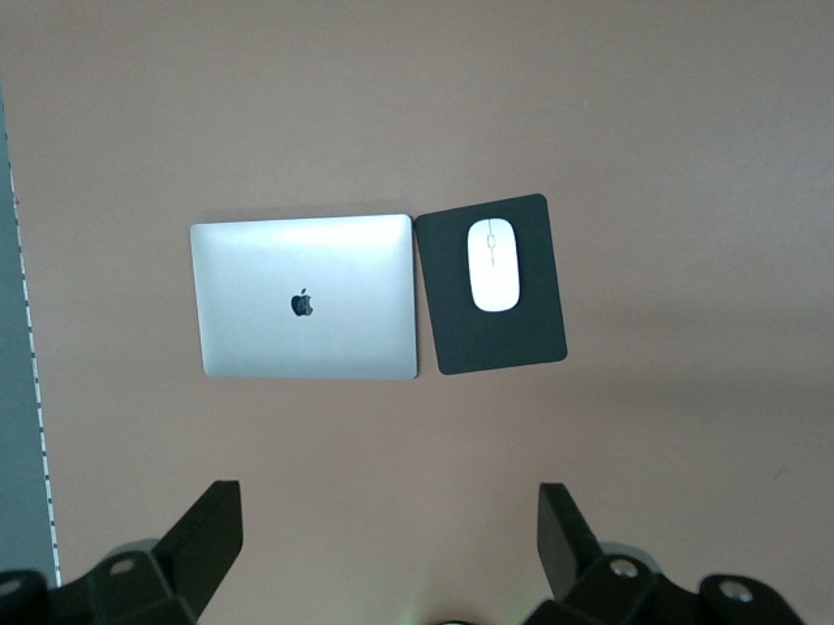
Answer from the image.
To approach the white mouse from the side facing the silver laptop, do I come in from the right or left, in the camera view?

Left

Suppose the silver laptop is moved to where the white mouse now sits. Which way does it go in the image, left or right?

Right

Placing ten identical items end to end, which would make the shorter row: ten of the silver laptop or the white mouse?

The white mouse

